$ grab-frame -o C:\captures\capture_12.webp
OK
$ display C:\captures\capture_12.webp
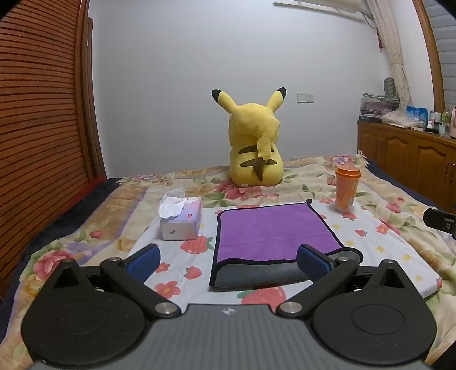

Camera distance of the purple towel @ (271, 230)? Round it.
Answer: About 52 cm
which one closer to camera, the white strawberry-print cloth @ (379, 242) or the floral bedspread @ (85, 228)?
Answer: The white strawberry-print cloth
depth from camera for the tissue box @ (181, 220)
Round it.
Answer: About 50 cm
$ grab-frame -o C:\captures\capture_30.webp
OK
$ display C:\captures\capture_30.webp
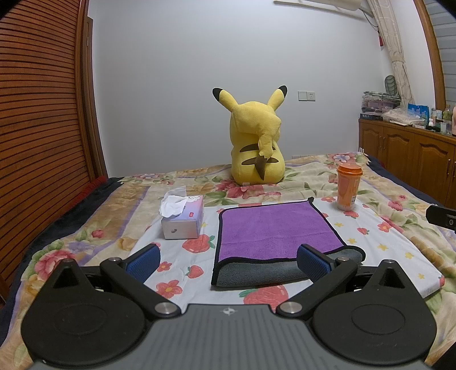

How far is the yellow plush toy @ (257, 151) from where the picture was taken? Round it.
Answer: About 84 cm
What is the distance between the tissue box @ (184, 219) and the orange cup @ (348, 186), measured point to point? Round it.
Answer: About 46 cm
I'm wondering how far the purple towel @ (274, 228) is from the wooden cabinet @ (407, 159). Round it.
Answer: About 143 cm
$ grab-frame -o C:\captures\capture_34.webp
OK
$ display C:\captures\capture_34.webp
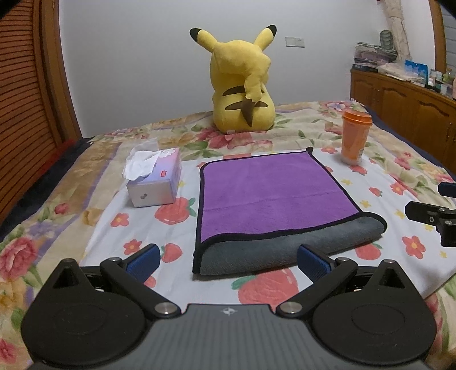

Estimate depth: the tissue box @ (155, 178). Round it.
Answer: About 38 cm
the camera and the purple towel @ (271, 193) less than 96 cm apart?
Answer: Yep
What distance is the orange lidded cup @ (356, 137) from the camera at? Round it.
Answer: About 43 cm
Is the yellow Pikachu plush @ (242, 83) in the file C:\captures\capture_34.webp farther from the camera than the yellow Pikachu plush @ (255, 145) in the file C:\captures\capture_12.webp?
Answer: Nope
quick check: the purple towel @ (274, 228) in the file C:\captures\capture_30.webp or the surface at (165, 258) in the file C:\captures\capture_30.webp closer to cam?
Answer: The surface at (165, 258) in the file C:\captures\capture_30.webp
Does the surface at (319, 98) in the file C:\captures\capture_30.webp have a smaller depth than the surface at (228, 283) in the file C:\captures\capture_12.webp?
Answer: Nope
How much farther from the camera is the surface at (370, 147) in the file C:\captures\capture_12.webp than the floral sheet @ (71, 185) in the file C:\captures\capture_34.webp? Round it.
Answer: 115 cm
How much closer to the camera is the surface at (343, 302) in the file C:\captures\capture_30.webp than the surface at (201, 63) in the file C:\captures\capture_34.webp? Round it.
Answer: 134 cm
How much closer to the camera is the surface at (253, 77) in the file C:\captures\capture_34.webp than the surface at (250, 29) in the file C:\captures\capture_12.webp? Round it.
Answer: 83 cm
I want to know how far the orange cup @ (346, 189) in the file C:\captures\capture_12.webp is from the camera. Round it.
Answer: About 55 cm
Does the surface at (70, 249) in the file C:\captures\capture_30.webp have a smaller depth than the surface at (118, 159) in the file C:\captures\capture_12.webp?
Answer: Yep
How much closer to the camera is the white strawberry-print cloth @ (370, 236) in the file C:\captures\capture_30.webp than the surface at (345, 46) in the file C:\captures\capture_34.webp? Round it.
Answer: 91 cm
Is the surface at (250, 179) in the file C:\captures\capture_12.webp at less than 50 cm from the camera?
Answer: Nope
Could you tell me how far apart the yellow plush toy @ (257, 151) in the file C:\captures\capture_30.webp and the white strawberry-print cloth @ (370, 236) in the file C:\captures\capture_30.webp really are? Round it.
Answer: About 55 cm
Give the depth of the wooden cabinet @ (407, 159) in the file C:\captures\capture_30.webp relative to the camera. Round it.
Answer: About 116 cm
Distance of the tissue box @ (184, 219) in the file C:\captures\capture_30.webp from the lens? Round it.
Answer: About 50 cm
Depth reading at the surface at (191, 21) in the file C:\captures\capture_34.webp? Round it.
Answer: About 118 cm
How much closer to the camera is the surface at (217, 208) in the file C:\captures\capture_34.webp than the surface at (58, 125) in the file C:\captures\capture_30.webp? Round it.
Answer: 22 cm
